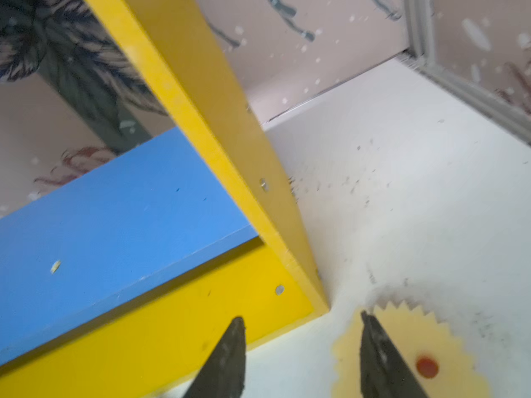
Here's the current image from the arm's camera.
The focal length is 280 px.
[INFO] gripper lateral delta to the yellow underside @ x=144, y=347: Left by 178 millimeters
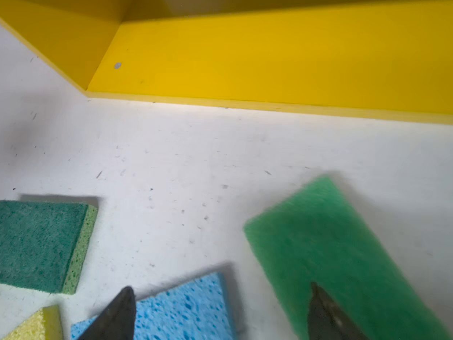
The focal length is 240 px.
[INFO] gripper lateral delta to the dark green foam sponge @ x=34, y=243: Left by 170 millimeters
